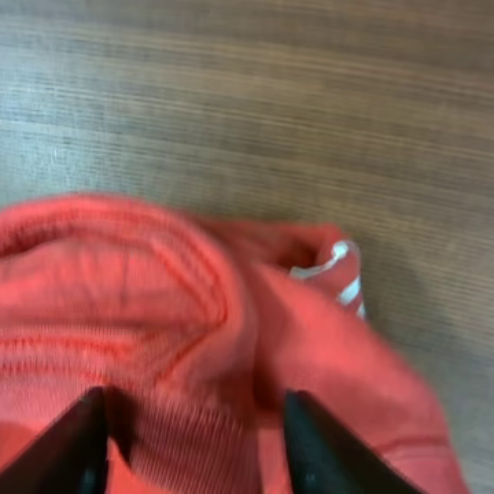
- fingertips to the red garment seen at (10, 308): 6.1 cm.
